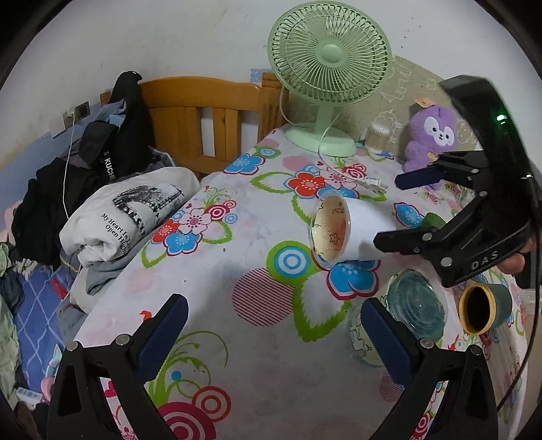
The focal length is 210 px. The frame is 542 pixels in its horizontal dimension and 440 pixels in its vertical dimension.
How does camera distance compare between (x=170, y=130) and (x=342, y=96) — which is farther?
(x=170, y=130)

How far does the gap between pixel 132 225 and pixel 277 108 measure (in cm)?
45.0

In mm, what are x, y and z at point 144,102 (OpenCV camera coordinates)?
(-488, -503, 560)

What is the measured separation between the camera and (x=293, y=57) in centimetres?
25.4

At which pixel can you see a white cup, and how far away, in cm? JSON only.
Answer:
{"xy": [349, 234], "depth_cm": 17.6}

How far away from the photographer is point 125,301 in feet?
0.530

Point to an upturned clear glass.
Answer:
[407,311]

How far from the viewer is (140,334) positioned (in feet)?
0.222

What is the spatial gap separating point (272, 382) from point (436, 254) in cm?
15.0

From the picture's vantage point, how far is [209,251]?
216 mm

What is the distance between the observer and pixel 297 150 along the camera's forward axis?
402 millimetres

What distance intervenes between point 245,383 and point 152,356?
0.326ft

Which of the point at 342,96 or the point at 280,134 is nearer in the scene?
the point at 342,96

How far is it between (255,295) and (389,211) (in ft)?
0.837

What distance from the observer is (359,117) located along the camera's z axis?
0.461 meters

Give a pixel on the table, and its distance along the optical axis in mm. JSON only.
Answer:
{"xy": [210, 278], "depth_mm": 194}

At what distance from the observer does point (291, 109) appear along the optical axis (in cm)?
51.3

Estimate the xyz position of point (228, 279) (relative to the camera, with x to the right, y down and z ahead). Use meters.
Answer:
(-0.043, 0.044, 0.196)

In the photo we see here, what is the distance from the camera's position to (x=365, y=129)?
0.473 meters

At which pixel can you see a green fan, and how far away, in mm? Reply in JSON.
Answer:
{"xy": [329, 68], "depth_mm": 250}

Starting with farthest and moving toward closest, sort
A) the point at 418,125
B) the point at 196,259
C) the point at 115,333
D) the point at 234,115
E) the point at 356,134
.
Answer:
the point at 234,115
the point at 356,134
the point at 418,125
the point at 196,259
the point at 115,333
